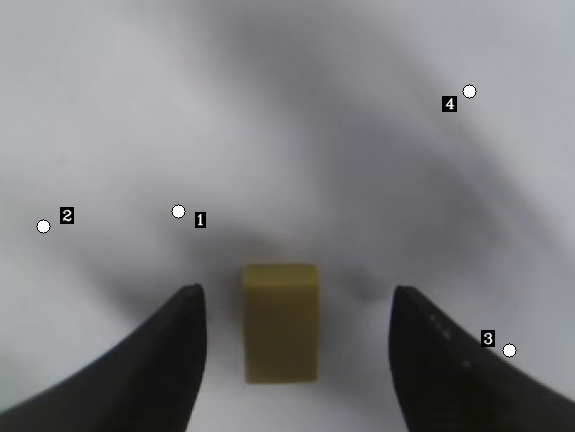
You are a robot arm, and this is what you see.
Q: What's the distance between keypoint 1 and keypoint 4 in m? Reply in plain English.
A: Approximately 0.086m.
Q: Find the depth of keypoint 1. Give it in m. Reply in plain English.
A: 0.124m, roughly.
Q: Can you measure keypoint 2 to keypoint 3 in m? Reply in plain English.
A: They're about 0.148m apart.
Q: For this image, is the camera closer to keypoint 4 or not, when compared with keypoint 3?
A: Yes
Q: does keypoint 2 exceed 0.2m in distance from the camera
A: No
